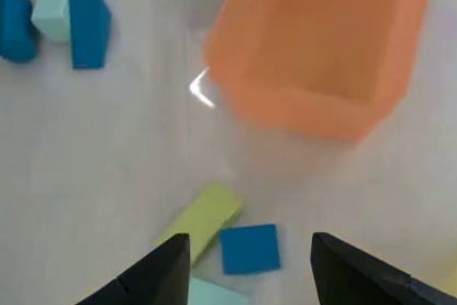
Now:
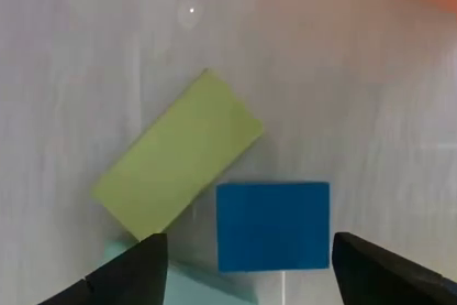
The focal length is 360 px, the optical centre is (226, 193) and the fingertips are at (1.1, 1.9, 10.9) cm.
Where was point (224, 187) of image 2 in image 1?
[224, 231]
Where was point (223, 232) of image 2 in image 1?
[226, 253]
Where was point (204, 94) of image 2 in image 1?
[215, 189]
